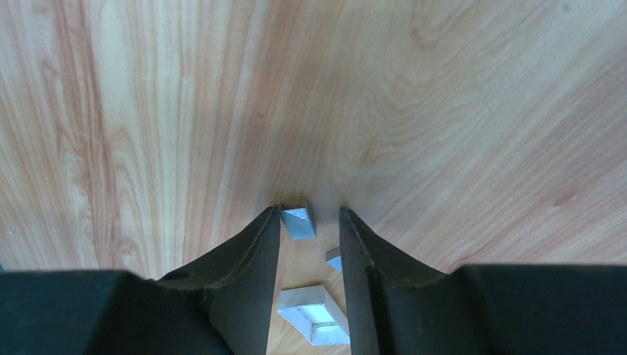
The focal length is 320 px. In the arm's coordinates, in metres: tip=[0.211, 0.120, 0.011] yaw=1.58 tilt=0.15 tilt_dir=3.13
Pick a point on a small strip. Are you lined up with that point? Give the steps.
Small strip: pixel (298, 222)
Where the gripper would land: (297, 214)
Gap right in the picture ~ 0.000 m
Gap up in the picture ~ -0.002 m
Picture right, in the arm's axes = (cos(yaw), sin(yaw)) = (cos(1.58), sin(1.58)) = (-0.009, 1.000)
Picture up, in the arm's axes = (-sin(yaw), cos(yaw)) = (-1.000, -0.009)
Move = gap right * picture right + gap up * picture up = 0.000 * (-0.009, 1.000) + (-0.002) * (-1.000, -0.009) = (0.002, 0.000) m
Goal = tip + move = (0.211, 0.120) + (0.002, 0.000) = (0.213, 0.120) m
Distance to move = sqrt(0.002**2 + 0.000**2) = 0.002 m
Lined up (within 0.02 m)? 0.002 < 0.02, so yes
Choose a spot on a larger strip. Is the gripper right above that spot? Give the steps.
Larger strip: pixel (314, 314)
Where the gripper would land: (297, 214)
Gap right in the picture ~ 0.007 m
Gap up in the picture ~ -0.082 m
Picture right, in the arm's axes = (cos(yaw), sin(yaw)) = (cos(1.58), sin(1.58)) = (-0.009, 1.000)
Picture up, in the arm's axes = (-sin(yaw), cos(yaw)) = (-1.000, -0.009)
Move = gap right * picture right + gap up * picture up = 0.007 * (-0.009, 1.000) + (-0.082) * (-1.000, -0.009) = (0.082, 0.008) m
Goal = tip + move = (0.211, 0.120) + (0.082, 0.008) = (0.293, 0.128) m
Distance to move = sqrt(0.082**2 + 0.008**2) = 0.082 m
Lined up (within 0.02 m)? 0.082 >= 0.02, so no
